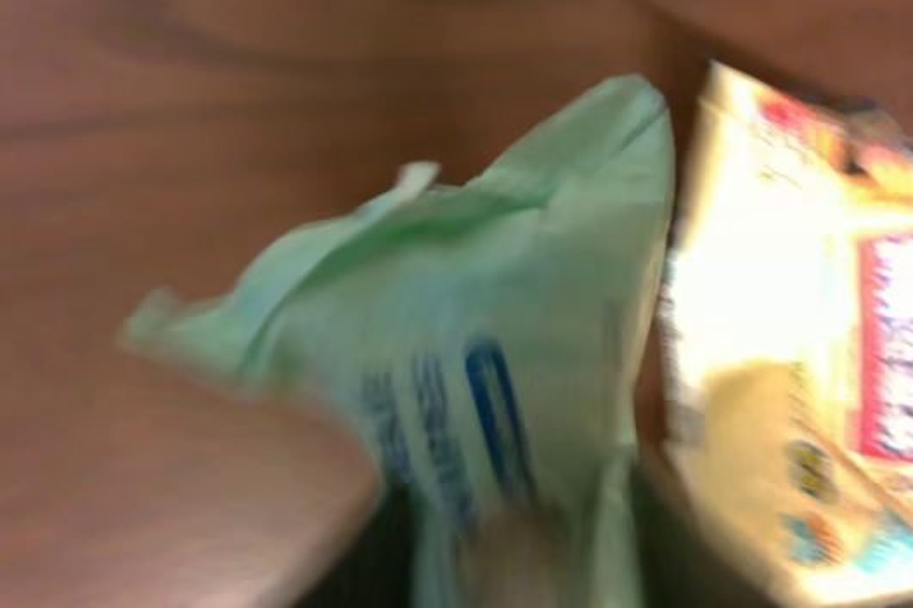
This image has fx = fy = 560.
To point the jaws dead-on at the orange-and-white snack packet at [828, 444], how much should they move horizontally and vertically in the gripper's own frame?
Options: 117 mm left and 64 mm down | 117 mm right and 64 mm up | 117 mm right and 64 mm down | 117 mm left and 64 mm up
117 mm right and 64 mm down
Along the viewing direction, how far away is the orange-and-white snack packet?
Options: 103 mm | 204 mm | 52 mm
204 mm
